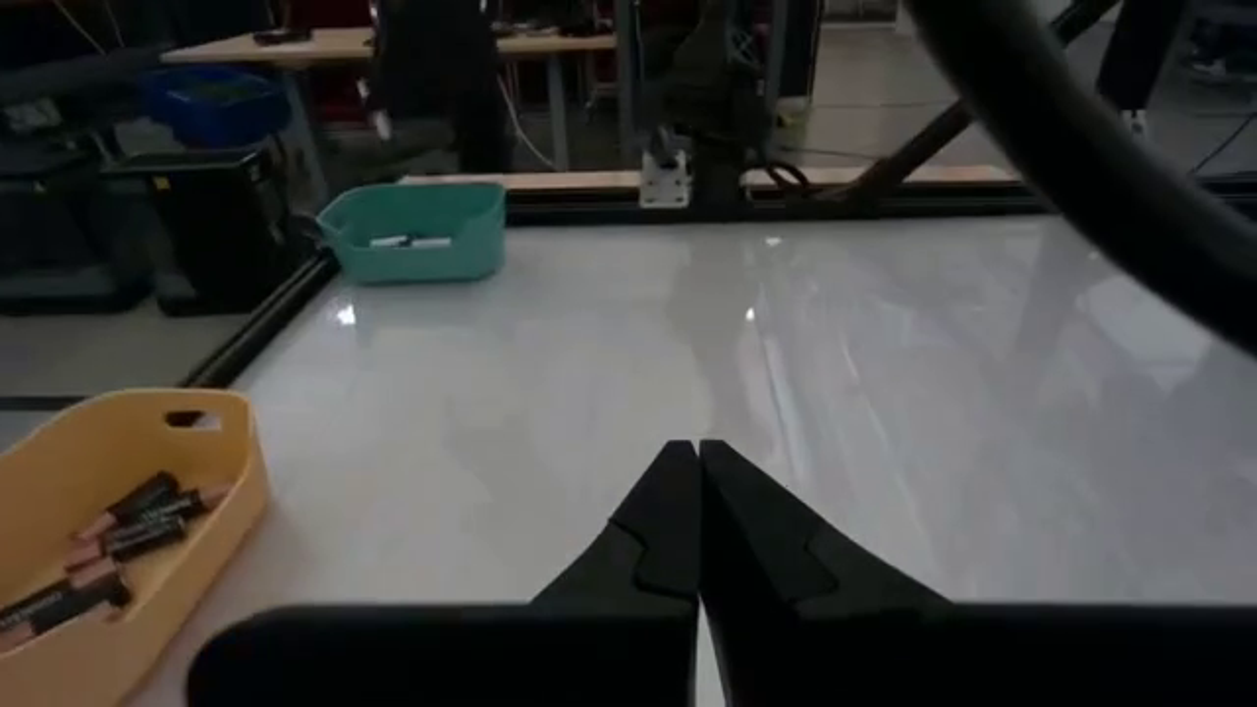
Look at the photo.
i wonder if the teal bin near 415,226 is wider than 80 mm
yes
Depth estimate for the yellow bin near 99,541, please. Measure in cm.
31.0 cm
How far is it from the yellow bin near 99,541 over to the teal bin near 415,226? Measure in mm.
381 mm
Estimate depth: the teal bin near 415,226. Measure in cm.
61.7 cm
